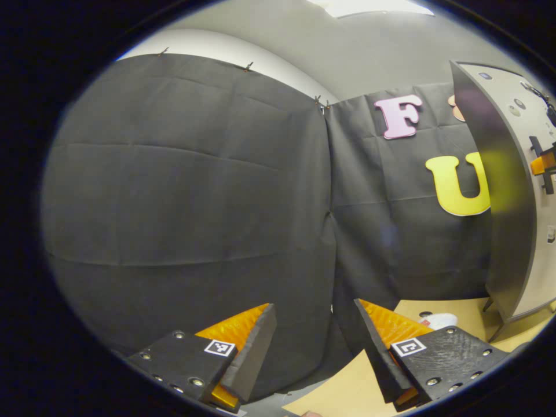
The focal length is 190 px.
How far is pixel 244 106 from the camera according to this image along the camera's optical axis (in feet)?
2.390

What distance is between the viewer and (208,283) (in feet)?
1.707

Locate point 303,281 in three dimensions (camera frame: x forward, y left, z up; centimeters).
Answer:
(75.5, -10.0, -36.8)

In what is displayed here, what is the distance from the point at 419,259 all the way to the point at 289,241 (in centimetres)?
59.8

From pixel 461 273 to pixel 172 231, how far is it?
1114 millimetres

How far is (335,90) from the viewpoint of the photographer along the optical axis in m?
2.213

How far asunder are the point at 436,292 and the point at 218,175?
3.540 feet

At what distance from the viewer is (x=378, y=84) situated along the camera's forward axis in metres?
1.805

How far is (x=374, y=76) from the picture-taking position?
1.680 m

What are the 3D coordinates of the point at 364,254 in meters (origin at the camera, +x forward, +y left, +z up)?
(0.821, -0.419, -0.264)

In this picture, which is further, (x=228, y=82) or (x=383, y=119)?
(x=383, y=119)

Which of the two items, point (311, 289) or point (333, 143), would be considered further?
point (333, 143)

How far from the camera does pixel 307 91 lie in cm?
181.4

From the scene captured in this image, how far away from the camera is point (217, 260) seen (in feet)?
1.835

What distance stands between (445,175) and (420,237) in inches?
13.67

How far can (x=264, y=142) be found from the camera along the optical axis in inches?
30.52

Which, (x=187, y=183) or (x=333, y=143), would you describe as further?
(x=333, y=143)
